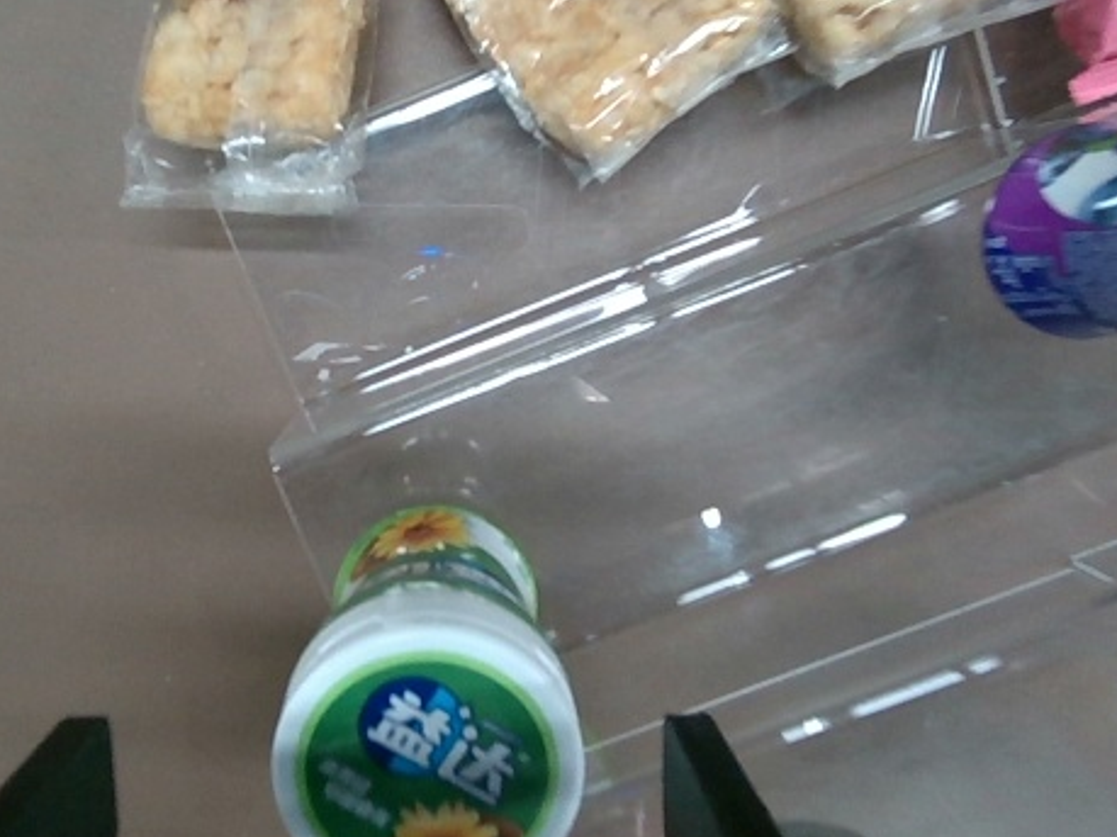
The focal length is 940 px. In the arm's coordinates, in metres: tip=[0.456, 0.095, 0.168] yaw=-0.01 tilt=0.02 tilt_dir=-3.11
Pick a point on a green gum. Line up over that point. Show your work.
Green gum: pixel (429, 753)
Where the gripper would land: (398, 717)
Error right in the image ≈ 0.005 m
Error up in the image ≈ -0.007 m
Image right, in the arm's axes = (cos(yaw), sin(yaw)) = (cos(-0.01), sin(-0.01)) = (1.000, -0.010)
Image up, in the arm's axes = (-sin(yaw), cos(yaw)) = (0.010, 1.000)
Move = error right · image right + error up · image up = 0.005 · (1.000, -0.010) + (-0.007) · (0.010, 1.000) = (0.005, -0.007) m
Goal = tip + move = (0.456, 0.095) + (0.005, -0.007) = (0.461, 0.088) m
Distance to move = √(0.005² + (-0.007)²) = 0.009 m
Lined up to begin with (within 0.02 m)? 0.009 < 0.02, so yes
